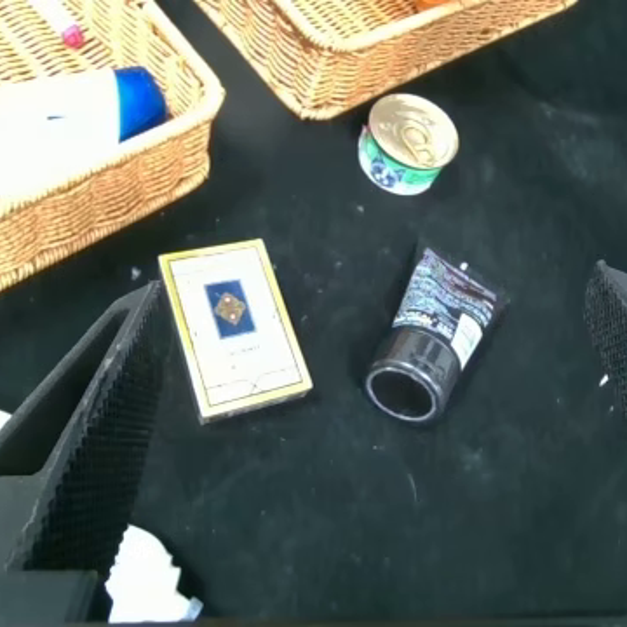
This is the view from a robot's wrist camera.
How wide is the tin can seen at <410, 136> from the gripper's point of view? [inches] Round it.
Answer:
2 in
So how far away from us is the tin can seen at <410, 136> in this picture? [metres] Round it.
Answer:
0.38 m
